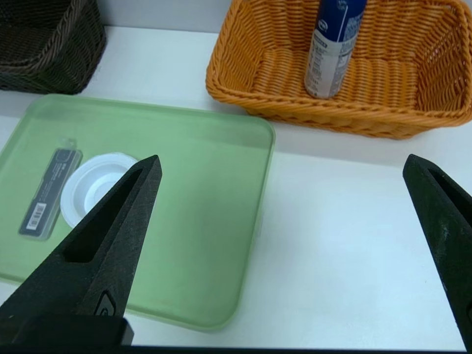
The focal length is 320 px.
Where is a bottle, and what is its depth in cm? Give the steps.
Pixel: (331, 35)
Opposite edges: (311, 42), (352, 51)
Size in pixels = sqrt((352 - 311)^2 + (51 - 42)^2) = 42 px
Physical size: about 4.7 cm
Distance = focal length * physical size / size in pixels = 320 * 4.7 / 42 = 35.8 cm
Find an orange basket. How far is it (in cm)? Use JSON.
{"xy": [407, 95], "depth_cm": 43.0}
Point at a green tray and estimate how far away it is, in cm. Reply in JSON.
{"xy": [213, 146], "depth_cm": 43.3}
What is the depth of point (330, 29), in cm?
33.2
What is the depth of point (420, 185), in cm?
10.5
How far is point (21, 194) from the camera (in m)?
0.43
